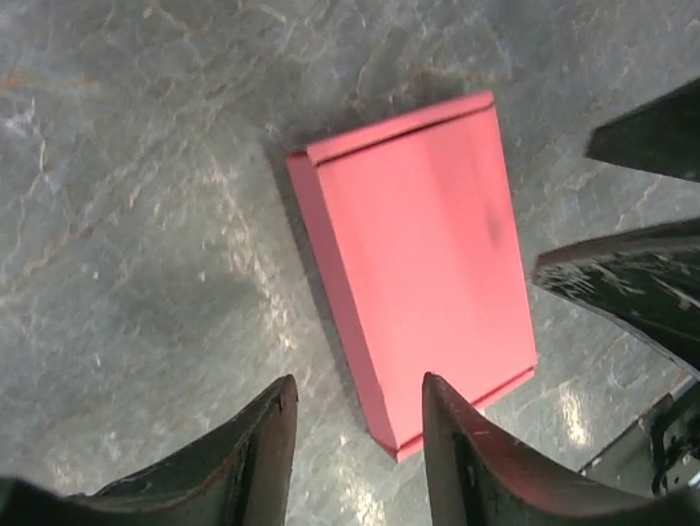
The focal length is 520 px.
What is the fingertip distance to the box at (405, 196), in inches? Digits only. 3
